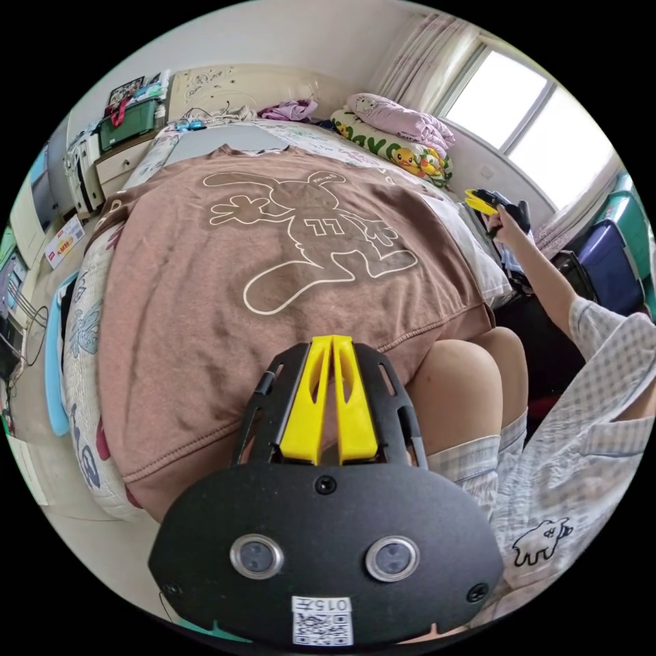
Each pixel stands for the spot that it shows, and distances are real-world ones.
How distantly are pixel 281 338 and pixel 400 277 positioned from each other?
10.28 inches

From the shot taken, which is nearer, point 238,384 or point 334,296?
point 238,384

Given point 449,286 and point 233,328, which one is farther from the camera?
point 449,286

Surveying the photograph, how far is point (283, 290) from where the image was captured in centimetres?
26.0

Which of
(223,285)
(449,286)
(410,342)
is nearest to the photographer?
(223,285)

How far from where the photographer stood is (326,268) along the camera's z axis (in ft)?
1.01

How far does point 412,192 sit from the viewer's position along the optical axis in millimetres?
513

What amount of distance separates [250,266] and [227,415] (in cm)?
20.8

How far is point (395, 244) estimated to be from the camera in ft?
1.35

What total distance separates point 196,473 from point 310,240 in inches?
15.02

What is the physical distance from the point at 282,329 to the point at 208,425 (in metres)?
0.14

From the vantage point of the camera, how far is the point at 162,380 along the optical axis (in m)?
0.16

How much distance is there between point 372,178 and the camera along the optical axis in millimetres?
642

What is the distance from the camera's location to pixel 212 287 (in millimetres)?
229

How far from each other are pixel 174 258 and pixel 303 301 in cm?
22.3

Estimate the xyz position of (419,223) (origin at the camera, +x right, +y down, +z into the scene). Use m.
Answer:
(0.275, -0.339, 0.501)

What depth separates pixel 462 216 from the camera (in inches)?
33.39

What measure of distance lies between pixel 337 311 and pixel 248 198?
0.35m

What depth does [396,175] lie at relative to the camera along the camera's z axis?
30.64 inches

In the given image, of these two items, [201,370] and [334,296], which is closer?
[201,370]

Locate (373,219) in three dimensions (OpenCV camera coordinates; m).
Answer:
(0.110, -0.297, 0.443)

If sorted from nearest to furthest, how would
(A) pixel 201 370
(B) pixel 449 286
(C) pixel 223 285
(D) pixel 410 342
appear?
(A) pixel 201 370
(C) pixel 223 285
(D) pixel 410 342
(B) pixel 449 286

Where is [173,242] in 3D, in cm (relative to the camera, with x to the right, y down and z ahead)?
(-27.3, -15.8, 24.2)
